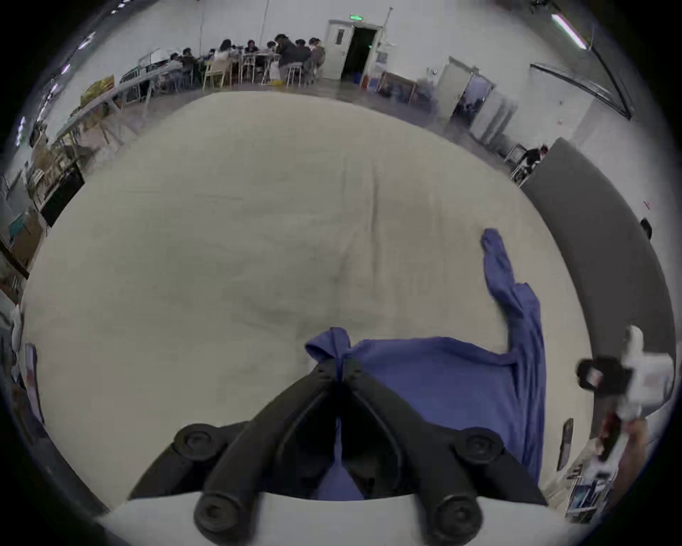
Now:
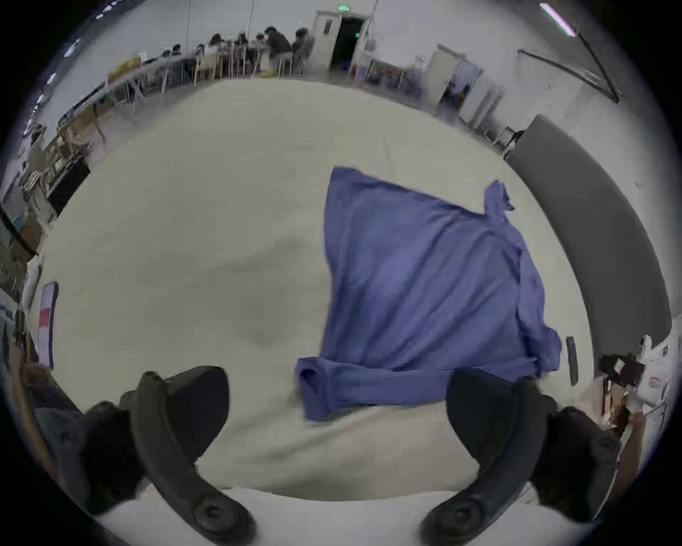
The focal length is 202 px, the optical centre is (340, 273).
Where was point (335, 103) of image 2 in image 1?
[323, 120]
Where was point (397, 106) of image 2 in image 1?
[403, 122]
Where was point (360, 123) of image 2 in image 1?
[346, 149]
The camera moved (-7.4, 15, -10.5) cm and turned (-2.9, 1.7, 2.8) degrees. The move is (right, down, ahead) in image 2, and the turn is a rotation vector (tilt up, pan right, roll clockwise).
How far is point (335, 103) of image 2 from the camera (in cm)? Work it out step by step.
Same point in image 1: (323, 120)
Lens distortion: too large to triangulate
Depth ~ 59.7 cm
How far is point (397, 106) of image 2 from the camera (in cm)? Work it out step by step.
Same point in image 1: (403, 122)
Lens distortion: too large to triangulate
Depth ~ 82.4 cm
